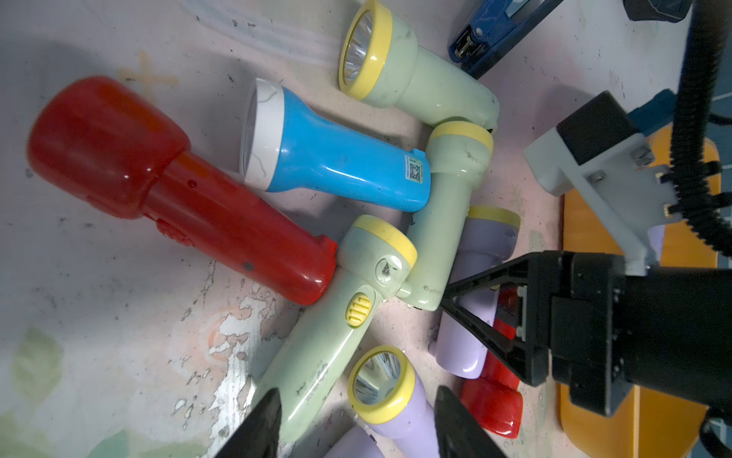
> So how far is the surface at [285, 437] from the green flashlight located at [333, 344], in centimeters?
4.8 cm.
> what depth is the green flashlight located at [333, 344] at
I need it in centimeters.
13.7 cm.
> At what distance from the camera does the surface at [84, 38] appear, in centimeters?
11.7 cm.
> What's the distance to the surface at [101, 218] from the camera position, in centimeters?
12.3 cm.
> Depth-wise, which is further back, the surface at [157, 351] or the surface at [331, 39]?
The surface at [331, 39].
